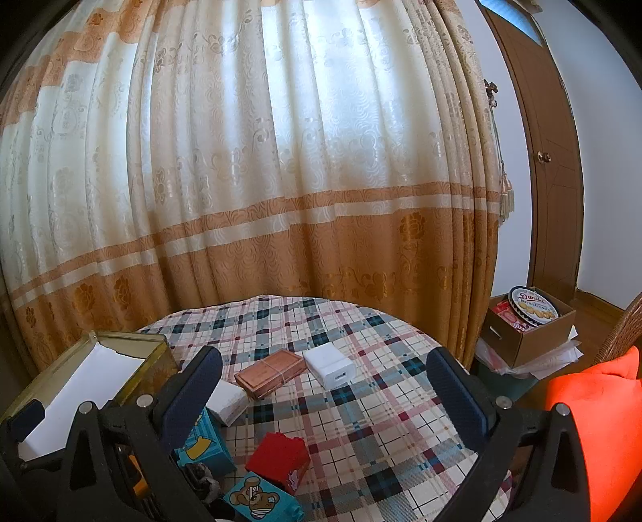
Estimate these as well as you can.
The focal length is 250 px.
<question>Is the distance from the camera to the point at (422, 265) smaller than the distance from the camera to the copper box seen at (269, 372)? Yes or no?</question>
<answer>no</answer>
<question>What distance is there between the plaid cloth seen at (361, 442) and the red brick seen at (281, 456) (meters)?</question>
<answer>The direct distance between the plaid cloth seen at (361, 442) and the red brick seen at (281, 456) works out to 0.068 meters.</answer>
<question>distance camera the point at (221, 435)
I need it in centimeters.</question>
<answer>The camera is separated from the point at (221, 435) by 18.3 centimeters.</answer>
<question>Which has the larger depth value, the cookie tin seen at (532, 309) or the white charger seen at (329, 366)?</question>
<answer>Checking the cookie tin seen at (532, 309) against the white charger seen at (329, 366), the farther from the camera turns out to be the cookie tin.</answer>
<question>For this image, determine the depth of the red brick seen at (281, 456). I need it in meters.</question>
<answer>Along the camera's viewing axis, the red brick seen at (281, 456) is 0.136 meters out.</answer>
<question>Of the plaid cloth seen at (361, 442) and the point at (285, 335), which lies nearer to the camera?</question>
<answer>Of the two, the plaid cloth seen at (361, 442) and the point at (285, 335), the one nearest the camera is the plaid cloth seen at (361, 442).</answer>
